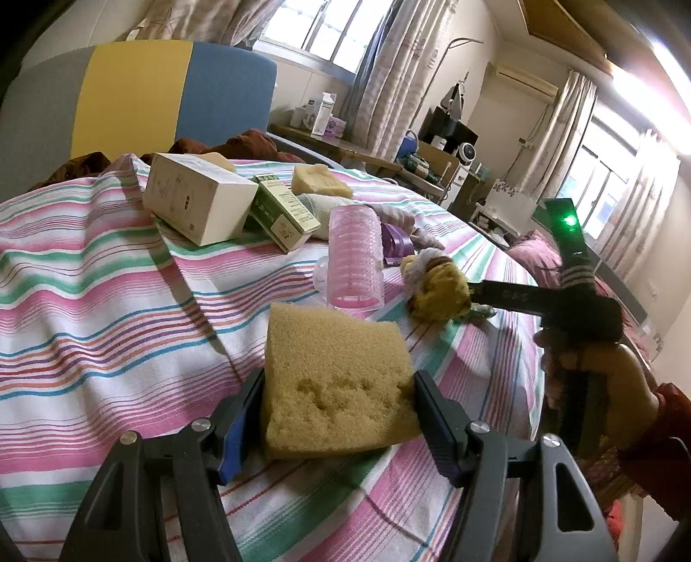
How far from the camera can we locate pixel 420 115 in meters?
1.85

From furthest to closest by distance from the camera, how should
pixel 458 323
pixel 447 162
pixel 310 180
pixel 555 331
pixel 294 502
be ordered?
pixel 447 162 > pixel 310 180 > pixel 458 323 > pixel 555 331 > pixel 294 502

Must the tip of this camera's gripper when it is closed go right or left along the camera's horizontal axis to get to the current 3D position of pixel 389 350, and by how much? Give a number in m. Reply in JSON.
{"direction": "right", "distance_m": 0.022}

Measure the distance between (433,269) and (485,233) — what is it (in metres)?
2.67

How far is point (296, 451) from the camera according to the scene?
0.264 feet

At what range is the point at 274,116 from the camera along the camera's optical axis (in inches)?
43.98

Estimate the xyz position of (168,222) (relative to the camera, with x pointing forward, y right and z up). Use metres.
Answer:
(0.179, -0.141, 0.065)

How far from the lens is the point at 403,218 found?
330 mm

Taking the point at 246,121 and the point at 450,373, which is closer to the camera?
the point at 450,373

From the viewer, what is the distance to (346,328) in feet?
0.38

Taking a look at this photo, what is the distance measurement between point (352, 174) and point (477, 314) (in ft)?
1.52

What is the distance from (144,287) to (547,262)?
1.23m

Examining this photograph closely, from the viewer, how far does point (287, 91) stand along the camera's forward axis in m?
1.05

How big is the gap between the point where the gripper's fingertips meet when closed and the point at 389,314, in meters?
0.09

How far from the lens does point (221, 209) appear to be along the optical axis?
0.17 meters

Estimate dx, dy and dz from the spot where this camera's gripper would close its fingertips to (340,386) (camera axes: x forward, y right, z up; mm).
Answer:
(-33, 1, 3)

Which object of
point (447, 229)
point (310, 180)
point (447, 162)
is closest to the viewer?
point (310, 180)

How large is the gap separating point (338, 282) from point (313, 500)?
4.41 inches

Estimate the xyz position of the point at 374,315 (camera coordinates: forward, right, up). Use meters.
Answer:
(0.196, 0.026, -0.010)

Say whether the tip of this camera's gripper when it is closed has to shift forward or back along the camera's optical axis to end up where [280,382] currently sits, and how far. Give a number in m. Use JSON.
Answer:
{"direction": "back", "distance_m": 0.039}

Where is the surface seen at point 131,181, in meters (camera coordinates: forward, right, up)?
(0.221, -0.250, 0.144)

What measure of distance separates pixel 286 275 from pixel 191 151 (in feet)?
1.92

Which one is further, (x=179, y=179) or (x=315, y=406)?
(x=179, y=179)

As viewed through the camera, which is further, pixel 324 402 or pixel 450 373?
pixel 450 373

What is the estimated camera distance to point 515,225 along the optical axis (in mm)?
2356

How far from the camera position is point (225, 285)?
16.2 centimetres

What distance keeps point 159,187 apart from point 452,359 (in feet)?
0.92
